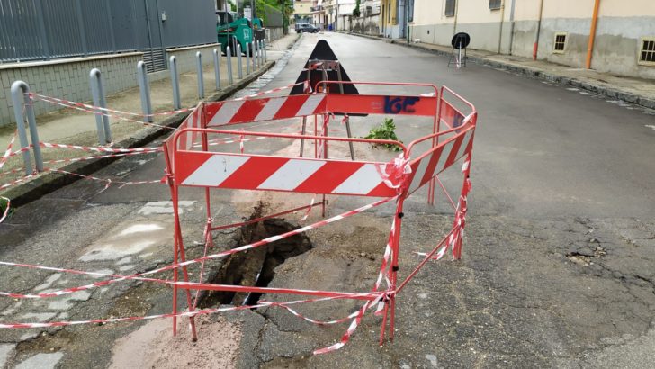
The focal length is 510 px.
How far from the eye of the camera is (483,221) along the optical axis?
476 cm

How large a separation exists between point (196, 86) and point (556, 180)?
10.2 m

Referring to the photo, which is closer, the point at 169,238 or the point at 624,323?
the point at 624,323

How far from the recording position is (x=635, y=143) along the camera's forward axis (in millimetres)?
7688

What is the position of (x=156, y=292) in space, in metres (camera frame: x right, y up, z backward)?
(-1.18, -0.75, -3.49)

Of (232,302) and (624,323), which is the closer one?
(624,323)

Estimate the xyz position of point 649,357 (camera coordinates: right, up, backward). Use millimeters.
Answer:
(1818, -979, -2855)

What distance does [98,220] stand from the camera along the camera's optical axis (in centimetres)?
478

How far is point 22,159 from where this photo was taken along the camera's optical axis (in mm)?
6121

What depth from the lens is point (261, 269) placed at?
454 cm

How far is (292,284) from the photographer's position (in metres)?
3.64

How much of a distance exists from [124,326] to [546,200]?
167 inches

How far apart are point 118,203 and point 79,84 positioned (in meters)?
6.10

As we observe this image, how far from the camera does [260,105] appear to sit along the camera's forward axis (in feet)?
15.8

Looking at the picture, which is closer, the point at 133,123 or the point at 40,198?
the point at 40,198

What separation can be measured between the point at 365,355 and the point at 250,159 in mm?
1275

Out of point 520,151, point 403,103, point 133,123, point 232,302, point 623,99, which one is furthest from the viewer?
point 623,99

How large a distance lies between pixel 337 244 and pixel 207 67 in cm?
1667

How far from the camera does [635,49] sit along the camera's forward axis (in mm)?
13750

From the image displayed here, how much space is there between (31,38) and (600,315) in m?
9.78

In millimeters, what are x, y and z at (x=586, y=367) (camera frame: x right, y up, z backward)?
(1419, -1005, -2771)

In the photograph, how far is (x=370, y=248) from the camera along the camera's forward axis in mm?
4207

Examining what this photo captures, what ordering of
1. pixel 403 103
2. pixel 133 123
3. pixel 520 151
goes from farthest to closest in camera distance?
1. pixel 133 123
2. pixel 520 151
3. pixel 403 103
